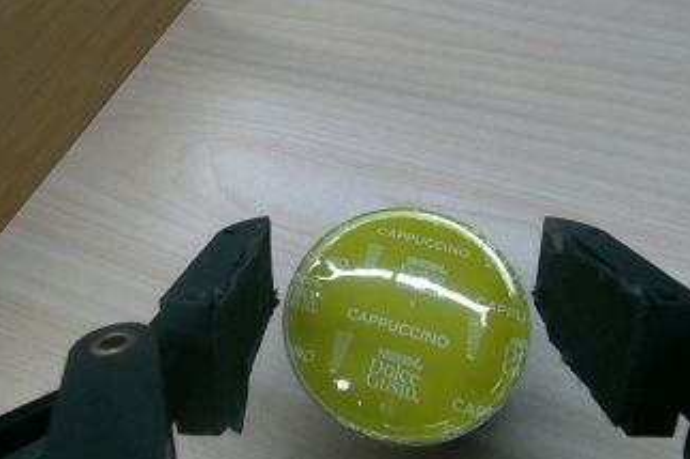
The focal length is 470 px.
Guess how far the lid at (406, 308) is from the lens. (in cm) 8cm
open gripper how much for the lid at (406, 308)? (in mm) 44mm
